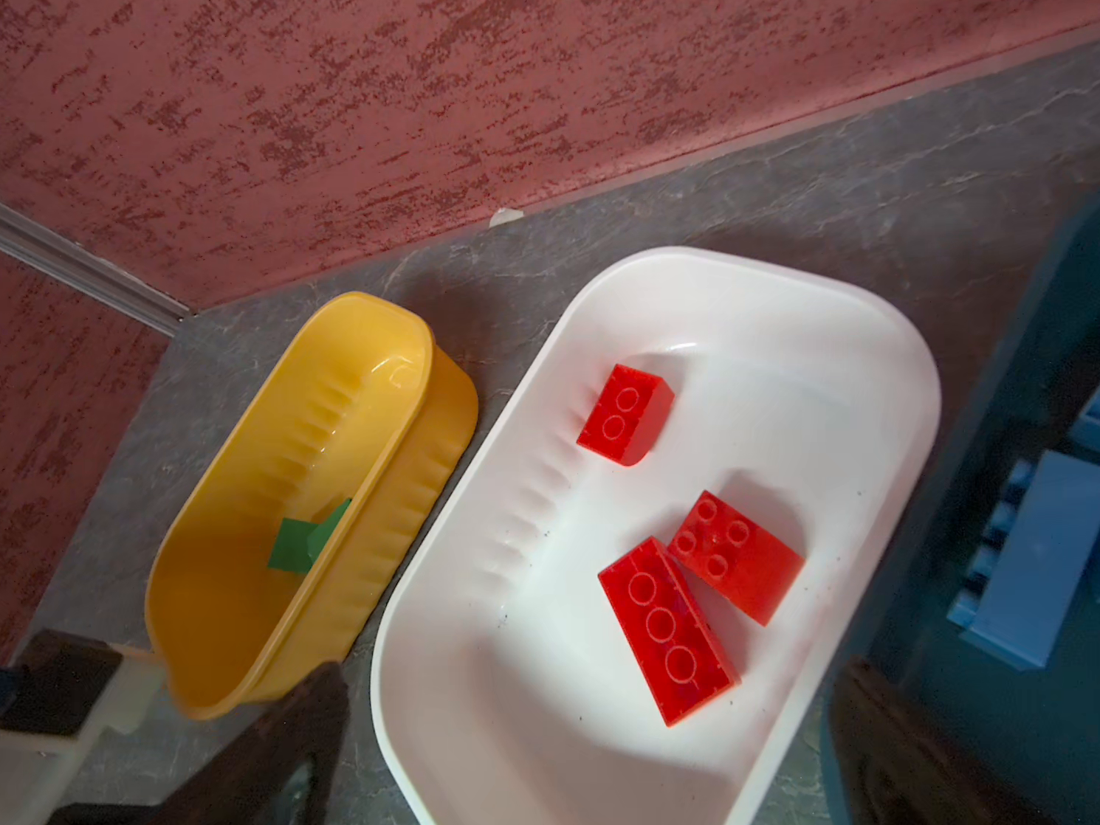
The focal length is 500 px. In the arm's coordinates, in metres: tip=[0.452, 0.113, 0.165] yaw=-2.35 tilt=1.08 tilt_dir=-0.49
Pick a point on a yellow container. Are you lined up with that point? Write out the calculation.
Yellow container: at (356, 425)
Going straight down, the gripper lands at: (743, 710)
Error right in the image ≈ -0.271 m
Error up in the image ≈ 0.192 m
Image right, in the arm's axes = (cos(yaw), sin(yaw)) = (cos(-2.35), sin(-2.35)) = (-0.703, -0.711)
Image up, in the arm's axes = (-sin(yaw), cos(yaw)) = (0.711, -0.703)
Move = error right · image right + error up · image up = -0.271 · (-0.703, -0.711) + 0.192 · (0.711, -0.703) = (0.327, 0.058) m
Goal = tip + move = (0.452, 0.113) + (0.327, 0.058) = (0.779, 0.171) m
Length of the move = √(0.327² + 0.058²) = 0.332 m
Lined up (within 0.02 m)? 0.332 ≥ 0.02, so no
